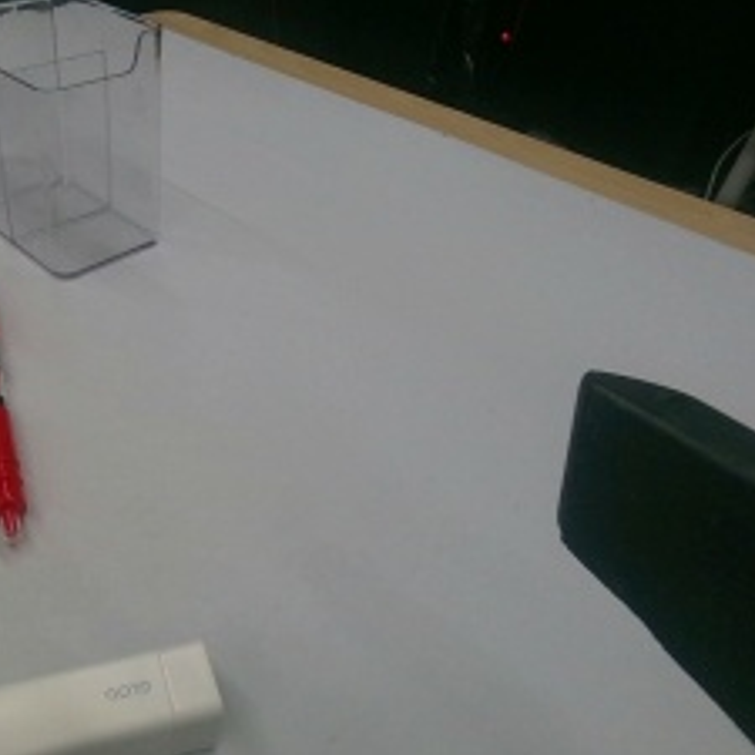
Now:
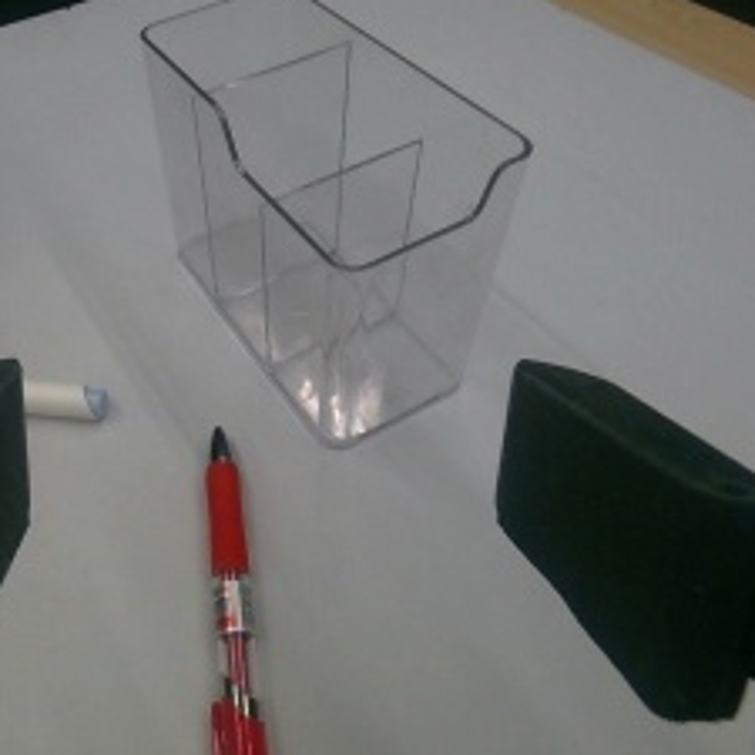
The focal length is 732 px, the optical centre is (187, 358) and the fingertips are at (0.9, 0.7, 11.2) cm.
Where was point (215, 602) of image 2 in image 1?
out of view
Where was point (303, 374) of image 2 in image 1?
[39, 239]
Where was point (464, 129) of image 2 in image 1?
[126, 36]
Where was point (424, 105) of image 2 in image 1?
[102, 24]
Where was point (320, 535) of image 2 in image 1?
[55, 324]
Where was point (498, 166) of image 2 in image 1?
[139, 35]
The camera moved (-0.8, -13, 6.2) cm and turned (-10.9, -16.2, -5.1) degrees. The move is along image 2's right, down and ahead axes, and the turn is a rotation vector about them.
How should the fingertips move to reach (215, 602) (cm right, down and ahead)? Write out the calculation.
Match in image 1: out of view, so can't triangulate
Depth ≈ 21.7 cm
Right of the camera = (x - centre x) · depth / focal length = (215 - 187) · 21.7 / 732 = 0.8 cm
Down from the camera = (y - centre y) · depth / focal length = (602 - 358) · 21.7 / 732 = 7.2 cm
Offset = (right, down, depth) - fingertips = (0.8, 7.2, 21.7) - (0.9, 0.7, 11.2) = (-0.1, 6.5, 10.5) cm
Between the fingers? no
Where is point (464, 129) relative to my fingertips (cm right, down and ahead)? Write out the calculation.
Match in image 1: (126, 36)
Lens distortion: small
Corrected for the turn = (126, 36) rotated by (10.9, 16.2, 5.1) degrees = (381, -154)
Disparity in y = -154 - 129 = -283 px
Pixels from centre = -154 - 358 = -512 px
Depth = (focal length · move down - pixels from centre · move ahead) / disparity = (732 · (-13) - (-512) · 6.2) / (-283) = (-9516 - (-3174.4)) / (-283) = -6341.6 / (-283) = 22.4 cm
Right of the camera = (x - centre x) · depth / focal length = (464 - 187) · 22.4 / 732 = 8.5 cm
Down from the camera = (y - centre y) · depth / focal length = (129 - 358) · 22.4 / 732 = -7.0 cm
Offset = (right, down, depth) - fingertips = (8.5, -7.0, 22.4) - (0.9, 0.7, 11.2) = (7.6, -7.7, 11.2) cm
Between the fingers? no
